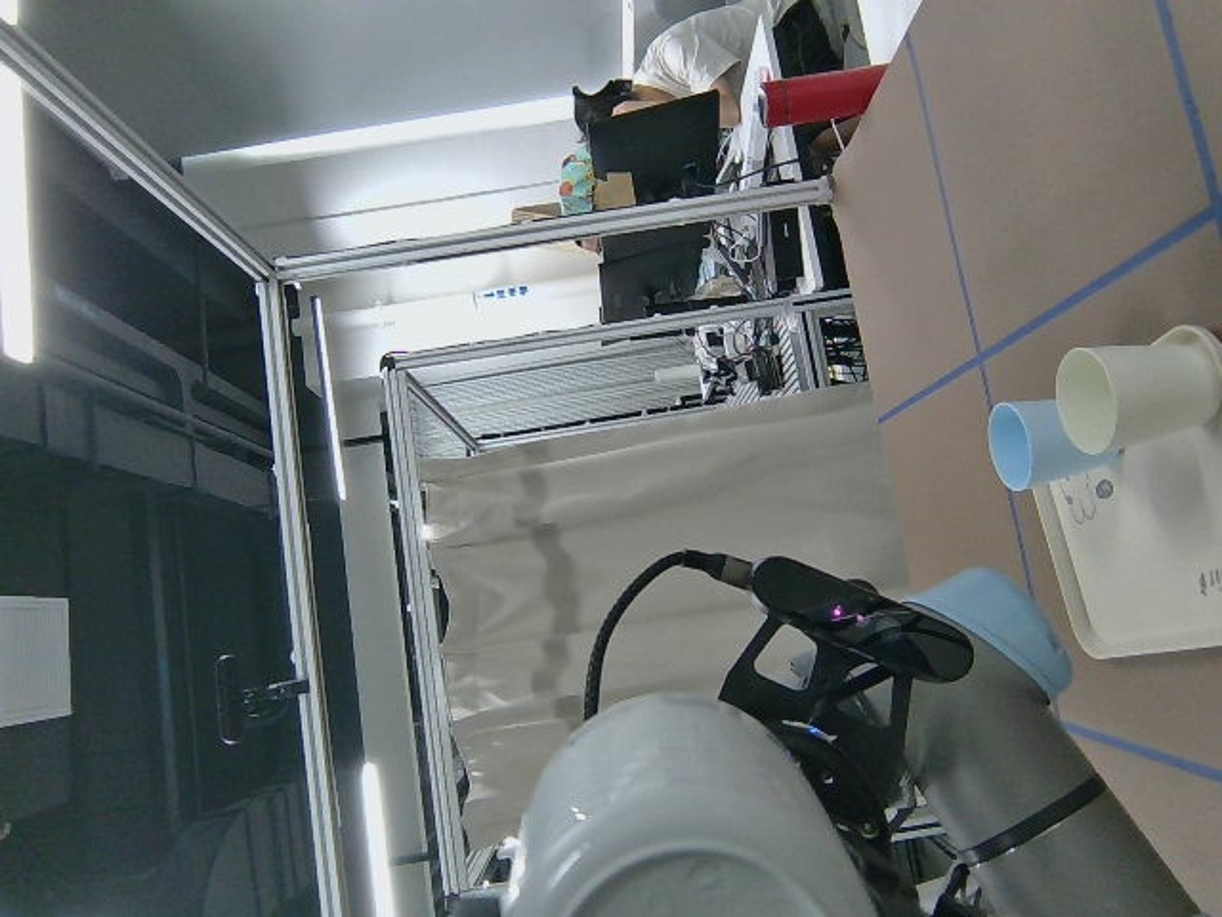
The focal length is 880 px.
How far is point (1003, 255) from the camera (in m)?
0.892
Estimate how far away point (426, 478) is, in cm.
196.6
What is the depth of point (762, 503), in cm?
194.1
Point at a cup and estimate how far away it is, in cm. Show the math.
Position in the image: (1121, 396)
Opposite edges: (1132, 346), (1152, 437)
Span in pixels = √((1152 − 1132)² + (437 − 346)²) = 93 px
Actual span ≈ 6.4 cm
Depth = focal length × actual span ÷ span in pixels = 880 × 6.4 ÷ 93 = 60.6 cm
